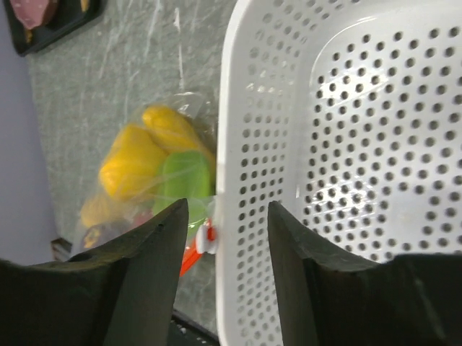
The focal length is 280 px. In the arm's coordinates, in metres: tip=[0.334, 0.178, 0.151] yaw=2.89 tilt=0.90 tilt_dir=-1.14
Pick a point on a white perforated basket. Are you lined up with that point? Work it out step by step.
White perforated basket: pixel (238, 109)
Where the gripper would land if lowered straight down: (325, 167)
Offset right in the image ≈ -0.039 m
Offset up in the image ≈ 0.050 m
Image right, in the arm's axes = (cos(yaw), sin(yaw)) = (cos(2.89), sin(2.89)) = (-0.969, 0.249)
Image up, in the arm's axes = (-sin(yaw), cos(yaw)) = (-0.249, -0.969)
Move = offset right × image right + offset up × image up = -0.039 × (-0.969, 0.249) + 0.050 × (-0.249, -0.969) = (0.025, -0.058) m
Goal = tip + move = (0.334, 0.178) + (0.025, -0.058) = (0.359, 0.120) m
Distance to move = √(0.025² + (-0.058)²) = 0.063 m
Lined up (within 0.02 m)? 0.063 ≥ 0.02, so no
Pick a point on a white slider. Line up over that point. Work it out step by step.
White slider: pixel (206, 235)
Where the gripper would land if lowered straight down: (325, 167)
Offset right in the image ≈ -0.056 m
Offset up in the image ≈ -0.047 m
Image right, in the arm's axes = (cos(yaw), sin(yaw)) = (cos(2.89), sin(2.89)) = (-0.969, 0.249)
Image up, in the arm's axes = (-sin(yaw), cos(yaw)) = (-0.249, -0.969)
Move = offset right × image right + offset up × image up = -0.056 × (-0.969, 0.249) + (-0.047) × (-0.249, -0.969) = (0.066, 0.032) m
Goal = tip + move = (0.334, 0.178) + (0.066, 0.032) = (0.400, 0.210) m
Distance to move = √(0.066² + 0.032²) = 0.073 m
Lined up to begin with (within 0.02 m)? 0.073 ≥ 0.02, so no
